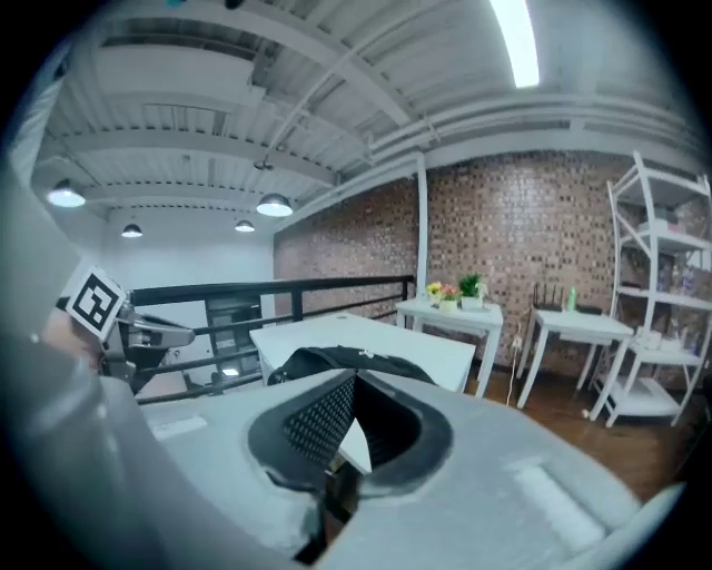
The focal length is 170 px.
1. Range to the bag at pixel (334,363)?
a. 61cm
b. 96cm
c. 38cm
c.
2. What is the true 3D distance from the point at (454,282) to the bag at pixel (334,363)?
a. 371cm
b. 88cm
c. 181cm
c.
3. Find the distance between the point at (299,244) and the camera.
a. 628cm
b. 948cm
c. 276cm
d. 416cm
d.
